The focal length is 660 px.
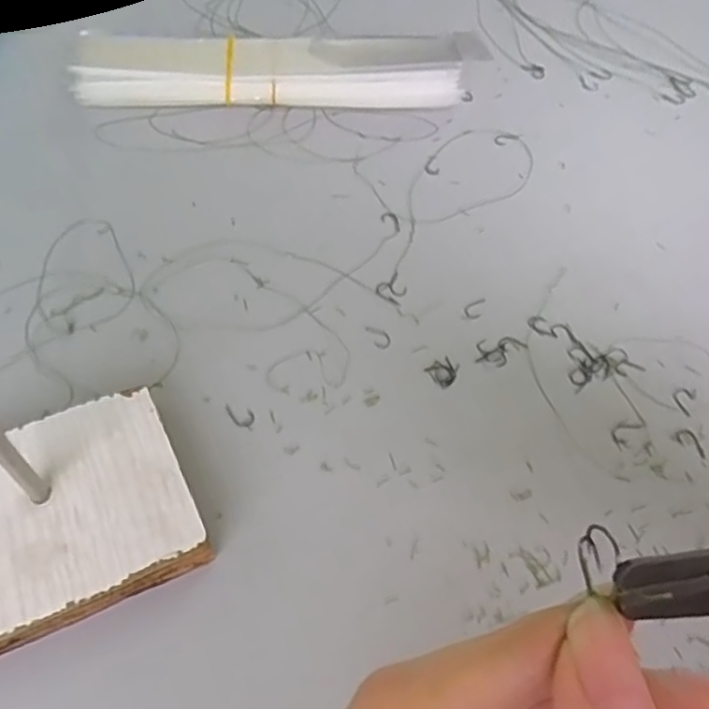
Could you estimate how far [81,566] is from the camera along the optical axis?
211mm

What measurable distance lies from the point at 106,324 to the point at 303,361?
0.087 metres

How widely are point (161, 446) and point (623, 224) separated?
245mm

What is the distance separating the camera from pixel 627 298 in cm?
30.6

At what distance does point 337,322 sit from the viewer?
0.290 meters

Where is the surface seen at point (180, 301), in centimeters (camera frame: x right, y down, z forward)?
(-7.7, -2.3, 29.0)

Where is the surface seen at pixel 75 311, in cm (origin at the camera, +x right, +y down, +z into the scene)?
(-12.1, -1.9, 28.6)

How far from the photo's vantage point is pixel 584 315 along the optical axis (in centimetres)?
29.8

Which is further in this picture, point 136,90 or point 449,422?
point 136,90

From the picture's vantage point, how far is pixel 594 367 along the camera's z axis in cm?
28.3

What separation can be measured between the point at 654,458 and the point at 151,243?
0.778 feet

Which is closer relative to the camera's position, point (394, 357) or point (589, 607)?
point (589, 607)

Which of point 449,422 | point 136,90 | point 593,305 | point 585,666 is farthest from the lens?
point 136,90

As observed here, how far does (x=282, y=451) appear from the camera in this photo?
0.839 ft

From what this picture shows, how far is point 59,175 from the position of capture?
0.329 meters

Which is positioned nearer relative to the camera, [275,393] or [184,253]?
[275,393]

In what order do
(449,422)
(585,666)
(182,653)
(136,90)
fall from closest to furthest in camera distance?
(585,666), (182,653), (449,422), (136,90)

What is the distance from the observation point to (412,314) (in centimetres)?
29.4

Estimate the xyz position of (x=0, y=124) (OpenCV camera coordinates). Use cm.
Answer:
(-18.1, -11.8, 33.8)

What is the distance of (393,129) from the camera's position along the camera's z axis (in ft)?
1.180

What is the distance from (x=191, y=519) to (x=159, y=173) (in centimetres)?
19.1

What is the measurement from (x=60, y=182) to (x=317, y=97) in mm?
140

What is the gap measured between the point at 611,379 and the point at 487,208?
0.352 feet
